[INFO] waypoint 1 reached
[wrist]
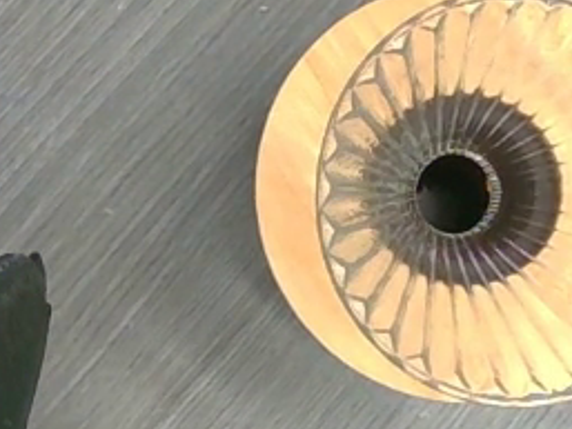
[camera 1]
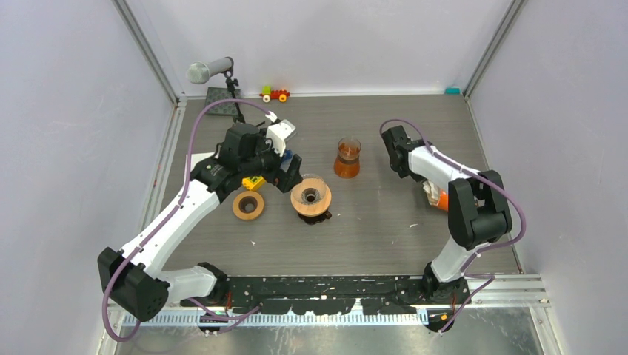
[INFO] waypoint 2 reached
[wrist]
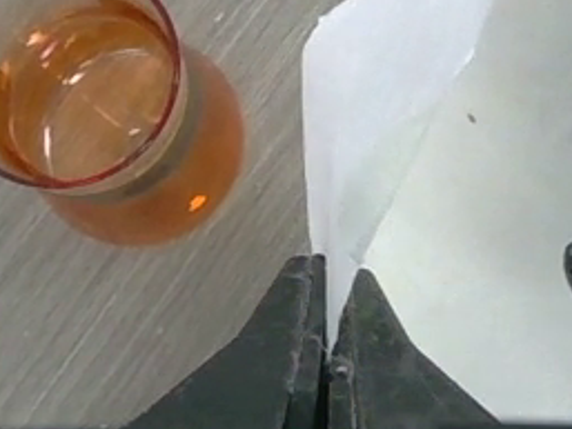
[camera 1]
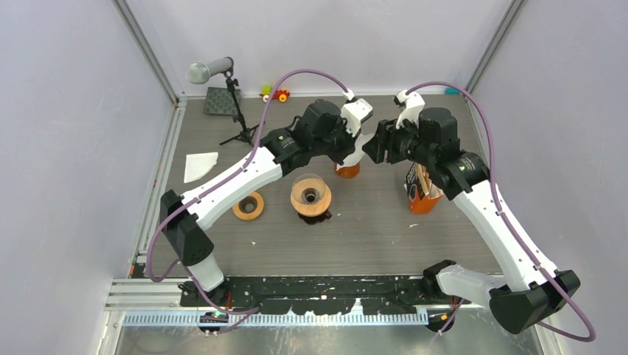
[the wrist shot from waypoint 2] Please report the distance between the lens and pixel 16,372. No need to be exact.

41cm.

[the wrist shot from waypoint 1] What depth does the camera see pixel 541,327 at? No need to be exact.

27cm.

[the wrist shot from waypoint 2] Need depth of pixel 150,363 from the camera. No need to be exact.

41cm.

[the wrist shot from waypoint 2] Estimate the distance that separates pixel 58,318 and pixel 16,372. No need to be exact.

3cm.

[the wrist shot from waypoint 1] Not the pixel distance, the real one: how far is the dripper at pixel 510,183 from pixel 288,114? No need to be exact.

7cm.

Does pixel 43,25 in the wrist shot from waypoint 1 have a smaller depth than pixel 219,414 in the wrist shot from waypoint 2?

No.

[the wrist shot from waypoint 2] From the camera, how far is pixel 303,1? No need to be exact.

42cm.

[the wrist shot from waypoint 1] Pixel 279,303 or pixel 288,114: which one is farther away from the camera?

Pixel 279,303.

